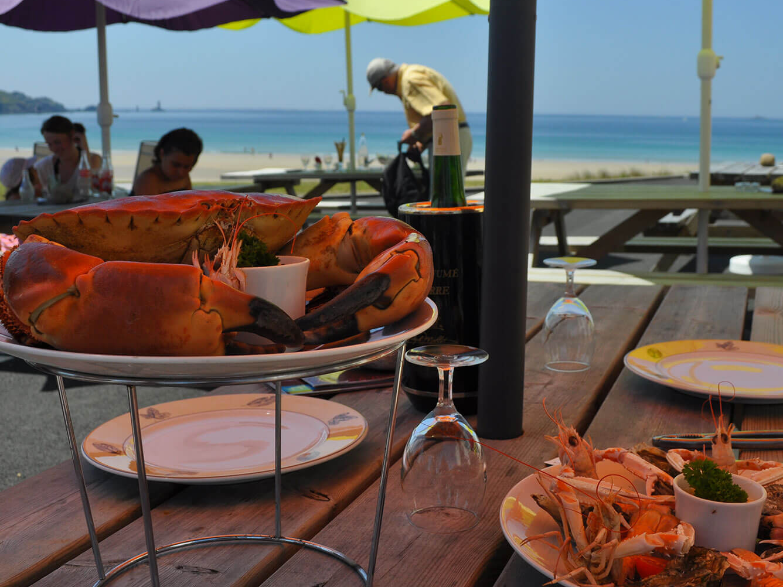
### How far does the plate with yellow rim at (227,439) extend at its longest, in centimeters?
It's 28 cm long.

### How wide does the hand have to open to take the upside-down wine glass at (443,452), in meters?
It's about 0.06 m across.

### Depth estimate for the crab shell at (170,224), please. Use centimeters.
That's 69 cm.

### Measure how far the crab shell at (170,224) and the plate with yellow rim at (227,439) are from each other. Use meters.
Close to 0.38 m.

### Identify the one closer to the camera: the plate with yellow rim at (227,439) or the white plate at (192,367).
The closer one is the white plate.

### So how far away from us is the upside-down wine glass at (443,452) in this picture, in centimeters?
Estimated at 86 cm.

